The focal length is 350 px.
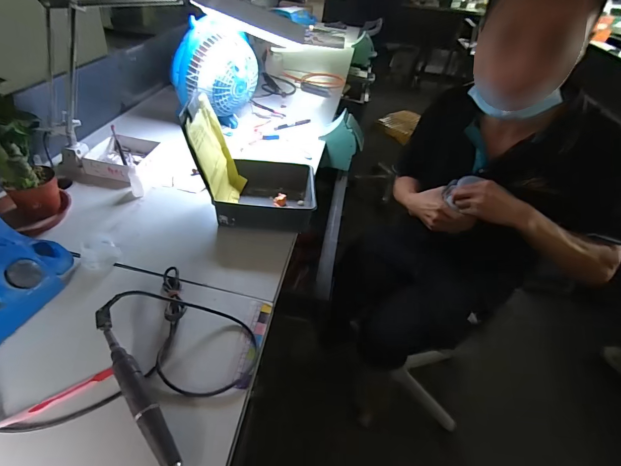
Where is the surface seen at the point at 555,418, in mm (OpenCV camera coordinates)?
(948, 727, 1508)

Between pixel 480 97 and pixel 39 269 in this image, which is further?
pixel 480 97

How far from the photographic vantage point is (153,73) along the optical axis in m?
1.019

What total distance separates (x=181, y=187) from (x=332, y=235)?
0.347m

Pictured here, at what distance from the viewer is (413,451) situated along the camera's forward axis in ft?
3.819

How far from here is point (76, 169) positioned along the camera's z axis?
0.665 metres

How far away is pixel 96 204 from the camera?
1.973 ft

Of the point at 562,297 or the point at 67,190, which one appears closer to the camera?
the point at 67,190

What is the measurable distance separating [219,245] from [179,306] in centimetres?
15.1

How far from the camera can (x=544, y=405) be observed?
154.9 cm

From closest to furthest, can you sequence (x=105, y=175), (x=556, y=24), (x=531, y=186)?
1. (x=556, y=24)
2. (x=105, y=175)
3. (x=531, y=186)

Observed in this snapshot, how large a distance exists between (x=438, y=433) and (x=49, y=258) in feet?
4.255

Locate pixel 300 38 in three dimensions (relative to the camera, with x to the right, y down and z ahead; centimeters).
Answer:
(-2.7, -41.6, 75.6)

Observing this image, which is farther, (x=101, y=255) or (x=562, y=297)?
(x=562, y=297)

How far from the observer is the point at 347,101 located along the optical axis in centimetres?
165.4

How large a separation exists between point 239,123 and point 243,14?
30.0 centimetres

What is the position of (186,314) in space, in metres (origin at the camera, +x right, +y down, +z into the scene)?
(-0.169, 0.110, 0.461)

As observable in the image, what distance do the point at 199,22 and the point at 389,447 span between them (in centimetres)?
129.0

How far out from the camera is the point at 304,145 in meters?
0.908

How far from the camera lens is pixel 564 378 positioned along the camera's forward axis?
154.8 centimetres

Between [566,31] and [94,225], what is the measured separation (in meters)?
0.813

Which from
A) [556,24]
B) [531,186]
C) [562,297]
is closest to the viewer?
[556,24]

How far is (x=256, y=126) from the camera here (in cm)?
95.7
